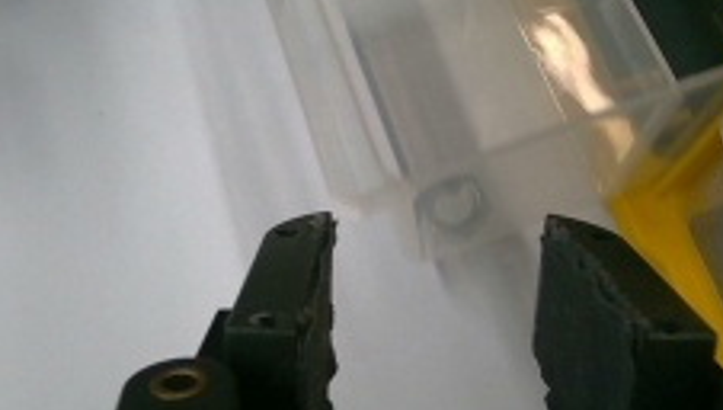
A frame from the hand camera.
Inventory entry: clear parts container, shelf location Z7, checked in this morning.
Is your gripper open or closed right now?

My gripper is open.

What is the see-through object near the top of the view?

It is a clear plastic container that looks like a drawer or bin.

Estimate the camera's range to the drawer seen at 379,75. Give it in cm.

27.4

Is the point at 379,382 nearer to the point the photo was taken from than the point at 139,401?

No

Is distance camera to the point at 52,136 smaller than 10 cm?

No

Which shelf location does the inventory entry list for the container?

Shelf location Z7

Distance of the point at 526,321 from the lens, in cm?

23.7

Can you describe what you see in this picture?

Two black gripper jaws reach over a pale, smooth surface toward a see-through plastic container, with something yellow at the right edge.

